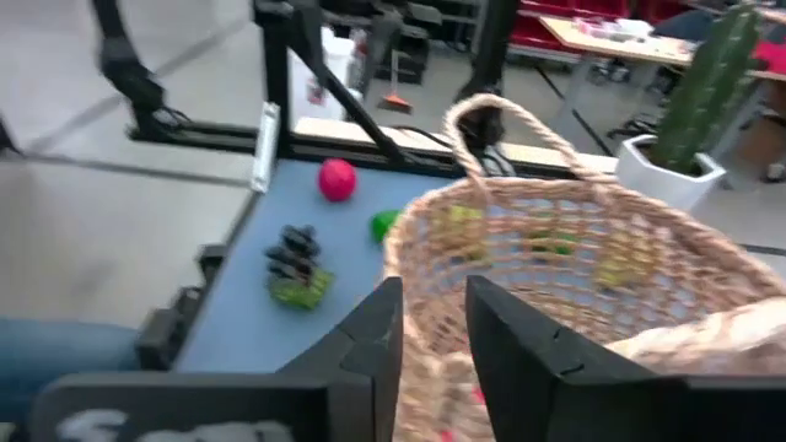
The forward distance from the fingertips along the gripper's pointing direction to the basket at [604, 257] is 10in.
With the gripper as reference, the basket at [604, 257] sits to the right.
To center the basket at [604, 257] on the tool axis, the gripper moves 7in to the right and 4in down.
